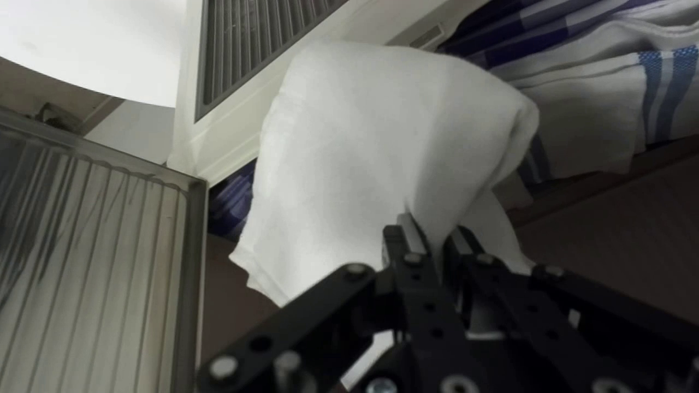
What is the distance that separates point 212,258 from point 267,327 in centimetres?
25.9

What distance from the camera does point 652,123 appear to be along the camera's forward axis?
27.9 cm

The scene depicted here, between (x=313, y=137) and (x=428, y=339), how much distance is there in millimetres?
126

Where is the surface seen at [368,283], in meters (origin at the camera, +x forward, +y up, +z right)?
(0.117, -0.025, 0.006)

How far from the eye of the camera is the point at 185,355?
240mm

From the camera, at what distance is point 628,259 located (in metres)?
0.365

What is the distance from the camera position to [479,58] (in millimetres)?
248

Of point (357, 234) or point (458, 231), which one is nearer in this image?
point (458, 231)

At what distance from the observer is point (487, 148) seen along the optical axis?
15.1 cm

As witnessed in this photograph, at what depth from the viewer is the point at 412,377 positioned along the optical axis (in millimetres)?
83

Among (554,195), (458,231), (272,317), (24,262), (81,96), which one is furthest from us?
(81,96)

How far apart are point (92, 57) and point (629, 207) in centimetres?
67.8

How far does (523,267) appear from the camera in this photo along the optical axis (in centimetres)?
16.6

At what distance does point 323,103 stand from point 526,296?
0.415 ft

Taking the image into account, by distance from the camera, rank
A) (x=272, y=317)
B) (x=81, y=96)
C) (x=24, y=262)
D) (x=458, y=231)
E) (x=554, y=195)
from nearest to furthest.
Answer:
1. (x=272, y=317)
2. (x=458, y=231)
3. (x=24, y=262)
4. (x=554, y=195)
5. (x=81, y=96)

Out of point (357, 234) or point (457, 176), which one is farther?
point (357, 234)

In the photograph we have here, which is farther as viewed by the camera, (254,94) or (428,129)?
(254,94)

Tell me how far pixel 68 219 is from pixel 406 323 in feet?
0.740

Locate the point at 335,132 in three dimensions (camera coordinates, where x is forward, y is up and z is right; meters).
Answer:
(0.186, 0.030, -0.006)

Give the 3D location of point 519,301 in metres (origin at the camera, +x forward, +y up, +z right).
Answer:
(0.100, -0.026, 0.043)

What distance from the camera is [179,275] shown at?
10.47 inches

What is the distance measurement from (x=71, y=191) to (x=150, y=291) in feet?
0.252

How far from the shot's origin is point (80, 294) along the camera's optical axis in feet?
0.721
